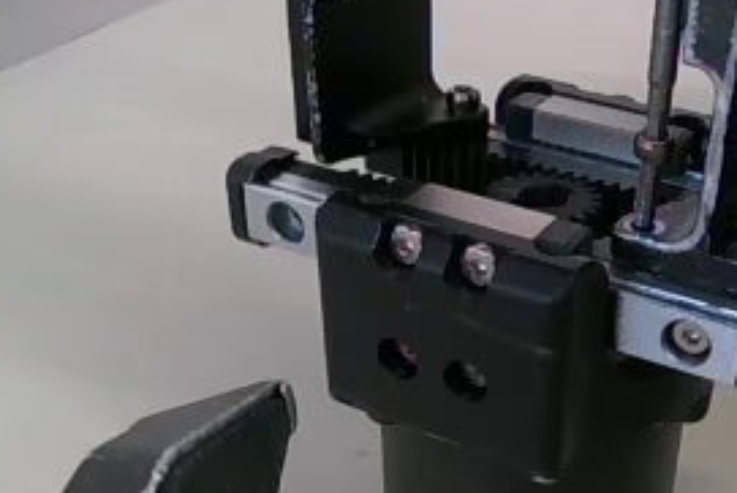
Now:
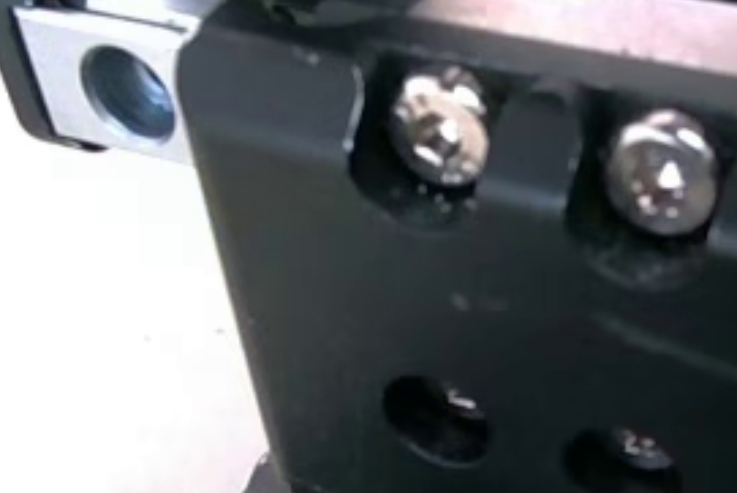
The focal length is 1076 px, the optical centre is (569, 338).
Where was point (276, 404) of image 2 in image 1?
[336, 353]
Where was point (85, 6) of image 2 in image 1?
[272, 184]
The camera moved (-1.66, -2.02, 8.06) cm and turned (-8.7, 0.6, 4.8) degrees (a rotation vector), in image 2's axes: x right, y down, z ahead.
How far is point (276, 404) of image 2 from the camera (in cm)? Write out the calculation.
In image 1: (336, 353)
Lens distortion: small
Without the rotation = (336, 353) rotated by (8.7, -0.6, -4.8) degrees = (317, 209)
Parallax in y = 209 - 404 = -195 px
Pixels from centre = 209 - 338 = -129 px
Depth = (focal length * move down - pixels from centre * move ahead) / parallax = (1076 * (-2.02) - (-129) * 8.06) / (-195) = (-2173.52 - (-1039.74)) / (-195) = -1133.78 / (-195) = 5.8 cm
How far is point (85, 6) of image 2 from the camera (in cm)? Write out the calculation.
In image 1: (272, 184)
Lens distortion: small
Without the rotation = (272, 184) rotated by (8.7, -0.6, -4.8) degrees = (231, 39)
Parallax in x = 231 - 85 = 146 px
Pixels from centre = 231 - 569 = -338 px
Depth = (focal length * move right - pixels from centre * move ahead) / parallax = (1076 * (-1.66) - (-338) * 8.06) / 146 = (-1786.16 - (-2724.28)) / 146 = 938.12 / 146 = 6.4 cm
